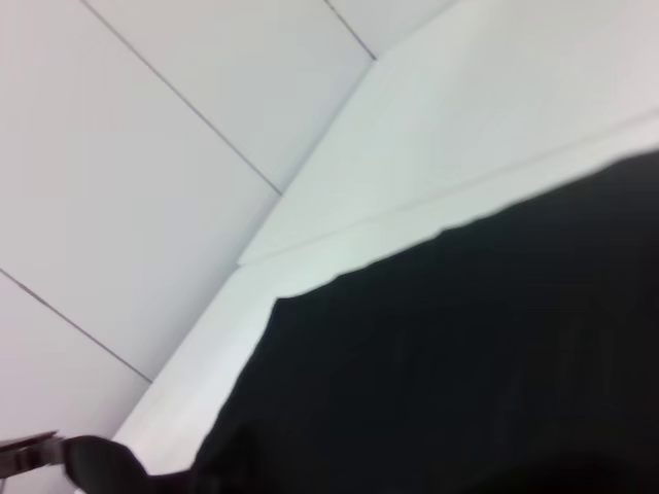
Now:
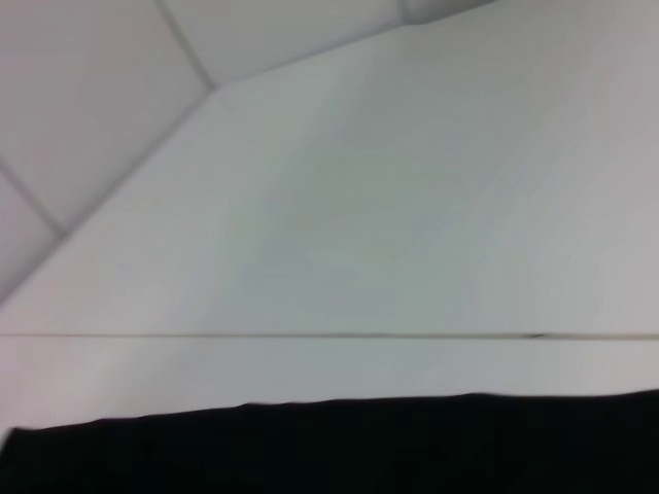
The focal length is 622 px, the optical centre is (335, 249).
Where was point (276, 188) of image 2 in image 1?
[443, 103]
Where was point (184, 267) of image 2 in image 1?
[379, 177]
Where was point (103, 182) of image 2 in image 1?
[303, 149]
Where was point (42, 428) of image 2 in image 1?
[298, 295]
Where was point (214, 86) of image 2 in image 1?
[375, 57]
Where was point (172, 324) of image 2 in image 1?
[377, 212]
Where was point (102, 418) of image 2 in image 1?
[340, 275]
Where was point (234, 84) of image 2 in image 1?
[394, 49]
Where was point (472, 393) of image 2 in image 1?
[617, 164]
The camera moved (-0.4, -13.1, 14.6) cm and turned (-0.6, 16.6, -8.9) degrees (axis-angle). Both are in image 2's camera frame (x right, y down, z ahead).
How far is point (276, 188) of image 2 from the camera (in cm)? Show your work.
Same point in image 1: (443, 103)
Lens distortion: small
With the camera's turn undone = (443, 103) rotated by (0.6, -16.6, 8.9) degrees = (284, 102)
Parallax in y = 102 - 188 = -86 px
Pixels from centre = 102 - 249 = -147 px
Depth = (focal length * move down - pixels from centre * move ahead) / parallax = (622 * (-13.1) - (-147) * 14.6) / (-86) = (-8148.2 - (-2146.2)) / (-86) = -6002 / (-86) = 69.8 cm
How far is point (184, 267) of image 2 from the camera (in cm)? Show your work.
Same point in image 1: (379, 177)
Lens distortion: small
With the camera's turn undone = (379, 177) rotated by (0.6, -16.6, 8.9) degrees = (209, 163)
Parallax in y = 163 - 267 = -104 px
Pixels from centre = 163 - 249 = -86 px
Depth = (focal length * move down - pixels from centre * move ahead) / parallax = (622 * (-13.1) - (-86) * 14.6) / (-104) = (-8148.2 - (-1255.6)) / (-104) = -6892.6 / (-104) = 66.3 cm
